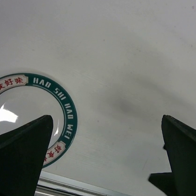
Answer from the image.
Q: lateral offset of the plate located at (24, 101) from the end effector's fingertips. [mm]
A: left by 174
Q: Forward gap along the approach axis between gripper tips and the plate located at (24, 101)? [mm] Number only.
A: 145
